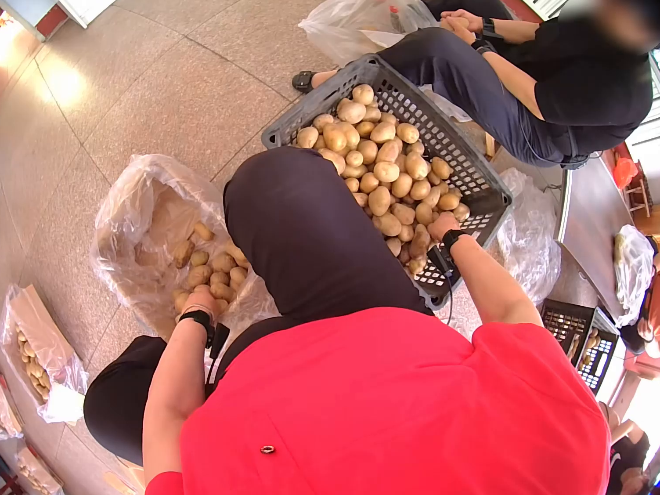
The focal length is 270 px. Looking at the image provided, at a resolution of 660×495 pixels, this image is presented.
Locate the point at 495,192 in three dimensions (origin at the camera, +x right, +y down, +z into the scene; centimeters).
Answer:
(40.9, -13.5, 56.7)

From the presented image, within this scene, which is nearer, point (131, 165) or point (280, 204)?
point (280, 204)

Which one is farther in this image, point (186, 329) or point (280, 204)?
point (186, 329)

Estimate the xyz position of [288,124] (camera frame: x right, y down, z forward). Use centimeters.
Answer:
(-7.8, -24.3, 49.0)

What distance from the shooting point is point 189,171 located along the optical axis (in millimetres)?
553

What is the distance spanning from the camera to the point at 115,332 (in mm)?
654

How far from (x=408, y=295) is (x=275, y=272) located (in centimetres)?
18.2

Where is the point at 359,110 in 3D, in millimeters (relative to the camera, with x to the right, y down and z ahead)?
(72, -318, 567)

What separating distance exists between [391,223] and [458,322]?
45.6cm

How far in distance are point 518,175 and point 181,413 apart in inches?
42.96

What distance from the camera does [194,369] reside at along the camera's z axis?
0.34 m

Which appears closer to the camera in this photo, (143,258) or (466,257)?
(466,257)

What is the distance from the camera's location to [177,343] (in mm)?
362

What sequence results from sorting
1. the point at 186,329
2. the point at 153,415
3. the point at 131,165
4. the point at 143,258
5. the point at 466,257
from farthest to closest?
the point at 143,258 > the point at 131,165 > the point at 466,257 > the point at 186,329 > the point at 153,415

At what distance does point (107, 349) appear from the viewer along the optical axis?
0.65 metres

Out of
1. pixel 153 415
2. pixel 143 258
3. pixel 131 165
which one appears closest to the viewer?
pixel 153 415

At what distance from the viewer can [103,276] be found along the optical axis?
48.0 centimetres

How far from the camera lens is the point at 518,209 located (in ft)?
2.63

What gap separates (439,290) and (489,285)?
0.504 feet

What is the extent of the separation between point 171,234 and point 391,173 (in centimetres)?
60.6

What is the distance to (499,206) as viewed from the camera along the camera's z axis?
57.1 centimetres

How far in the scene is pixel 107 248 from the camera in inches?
19.06

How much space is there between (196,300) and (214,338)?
9.5 cm
